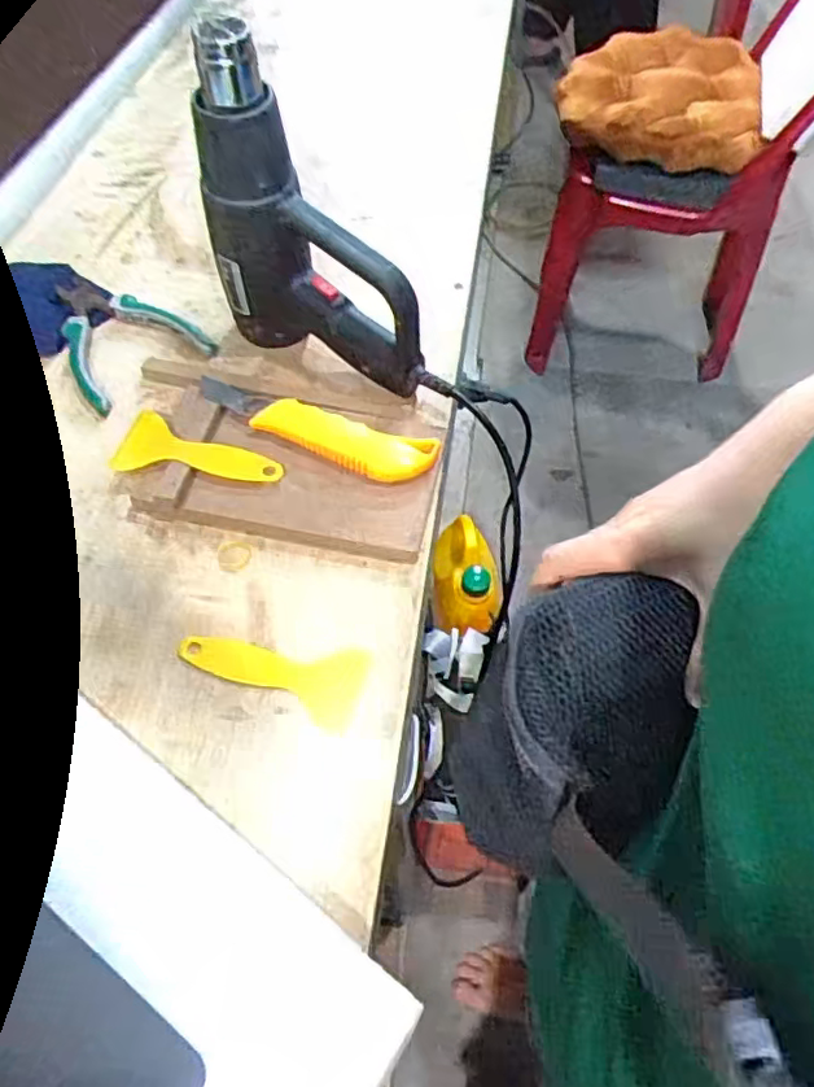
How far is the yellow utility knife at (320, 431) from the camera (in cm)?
54.2
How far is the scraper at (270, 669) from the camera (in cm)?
46.6
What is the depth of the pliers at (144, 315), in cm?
60.9
